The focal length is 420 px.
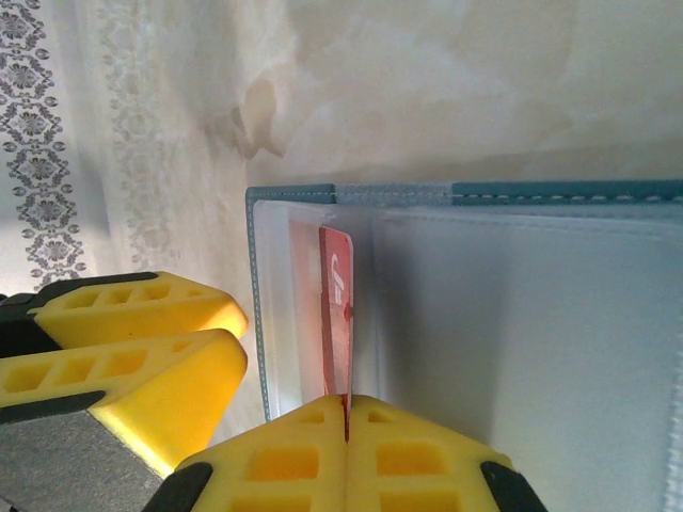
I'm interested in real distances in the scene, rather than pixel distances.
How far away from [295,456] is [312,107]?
93 mm

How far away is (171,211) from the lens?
0.279 metres

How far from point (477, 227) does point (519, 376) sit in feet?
0.090

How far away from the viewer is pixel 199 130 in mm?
207

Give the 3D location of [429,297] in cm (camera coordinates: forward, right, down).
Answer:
(9.0, 1.9, 0.8)

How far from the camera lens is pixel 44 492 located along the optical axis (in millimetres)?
101

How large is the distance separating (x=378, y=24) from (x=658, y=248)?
0.073 m

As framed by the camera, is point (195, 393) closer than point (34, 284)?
Yes

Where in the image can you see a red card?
[336, 309]

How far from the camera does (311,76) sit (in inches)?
4.67

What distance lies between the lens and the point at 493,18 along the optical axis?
2.80 inches

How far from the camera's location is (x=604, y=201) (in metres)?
0.061

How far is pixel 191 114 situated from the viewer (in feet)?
0.695

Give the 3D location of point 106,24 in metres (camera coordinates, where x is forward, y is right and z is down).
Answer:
(0.366, -0.208, -0.209)

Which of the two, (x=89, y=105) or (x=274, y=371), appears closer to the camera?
(x=274, y=371)

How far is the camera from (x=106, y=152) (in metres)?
0.494

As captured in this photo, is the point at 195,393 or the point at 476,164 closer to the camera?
the point at 476,164

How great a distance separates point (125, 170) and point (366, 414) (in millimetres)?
406
